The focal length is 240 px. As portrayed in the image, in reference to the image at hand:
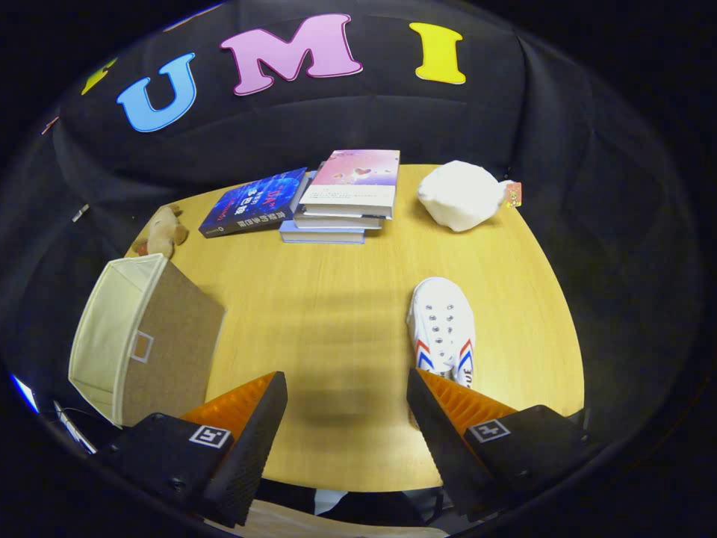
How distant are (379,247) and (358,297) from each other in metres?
0.126

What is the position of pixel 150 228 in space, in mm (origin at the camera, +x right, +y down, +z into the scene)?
(-628, -153, 536)

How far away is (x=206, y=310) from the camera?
0.334 m

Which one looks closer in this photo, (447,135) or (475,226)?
(475,226)

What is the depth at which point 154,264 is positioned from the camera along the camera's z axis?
0.855ft

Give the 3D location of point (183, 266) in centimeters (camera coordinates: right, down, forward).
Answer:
(-41.5, -1.2, 47.7)

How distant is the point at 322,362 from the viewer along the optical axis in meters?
0.314

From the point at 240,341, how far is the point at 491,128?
3.223 ft

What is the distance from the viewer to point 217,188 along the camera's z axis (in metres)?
0.744

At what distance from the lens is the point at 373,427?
0.241 metres

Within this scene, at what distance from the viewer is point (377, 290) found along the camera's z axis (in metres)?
0.389

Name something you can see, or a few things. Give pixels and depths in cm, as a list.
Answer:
- fabric storage box [143, 336]: 19.7 cm
- white sneaker [441, 330]: 28.5 cm
- plush toy [166, 230]: 51.7 cm

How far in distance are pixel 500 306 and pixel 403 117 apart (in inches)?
25.50

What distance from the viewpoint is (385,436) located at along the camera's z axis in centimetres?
23.0

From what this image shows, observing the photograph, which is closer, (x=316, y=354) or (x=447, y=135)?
(x=316, y=354)

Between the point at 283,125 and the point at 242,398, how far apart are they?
0.765 meters

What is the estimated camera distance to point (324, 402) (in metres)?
0.271

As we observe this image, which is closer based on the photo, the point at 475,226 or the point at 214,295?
the point at 214,295
